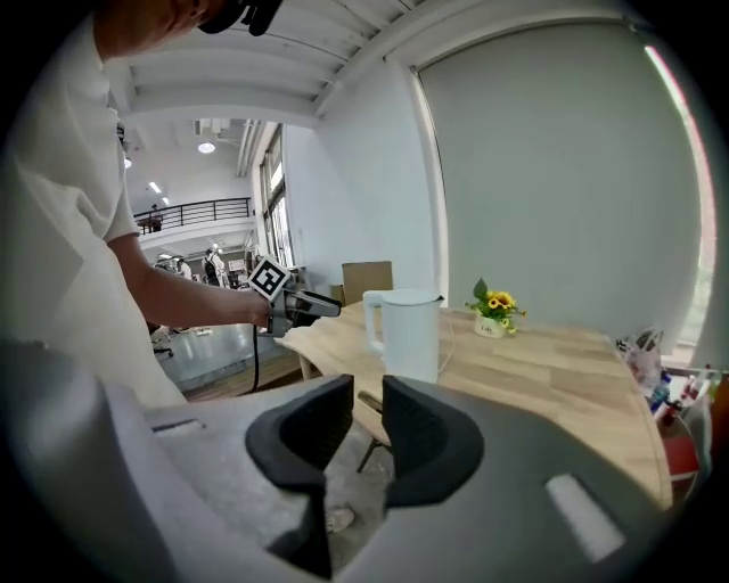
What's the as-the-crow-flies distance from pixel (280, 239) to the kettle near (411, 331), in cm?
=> About 424.4 centimetres, straight-line.
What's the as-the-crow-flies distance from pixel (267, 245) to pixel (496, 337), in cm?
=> About 531.4 centimetres, straight-line.
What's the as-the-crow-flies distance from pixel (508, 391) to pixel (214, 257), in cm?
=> About 470.3 centimetres, straight-line.
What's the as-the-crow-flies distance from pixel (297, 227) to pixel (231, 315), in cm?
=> About 234.4 centimetres, straight-line.
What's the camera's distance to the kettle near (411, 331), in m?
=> About 0.355 metres.
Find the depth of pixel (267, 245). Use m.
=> About 4.465 metres from the camera.
